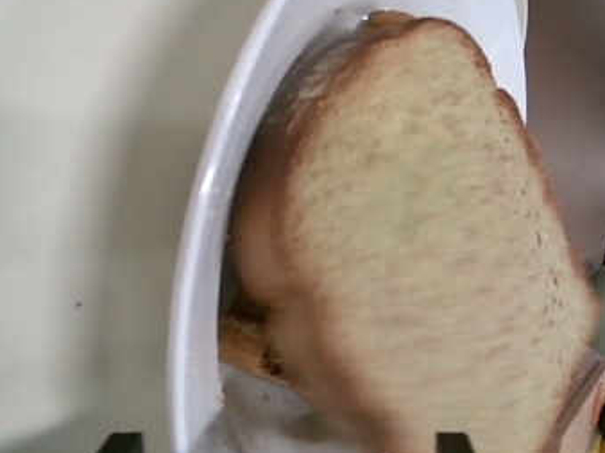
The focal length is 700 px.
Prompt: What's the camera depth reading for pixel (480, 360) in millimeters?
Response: 193 mm

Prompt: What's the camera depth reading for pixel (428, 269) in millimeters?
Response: 177 mm

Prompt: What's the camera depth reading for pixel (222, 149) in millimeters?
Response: 136 mm

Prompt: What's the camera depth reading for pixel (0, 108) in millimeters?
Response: 132 mm

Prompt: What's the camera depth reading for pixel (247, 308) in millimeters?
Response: 171 mm

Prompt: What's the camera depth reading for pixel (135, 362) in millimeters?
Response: 175 mm

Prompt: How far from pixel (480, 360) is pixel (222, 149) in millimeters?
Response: 101 mm

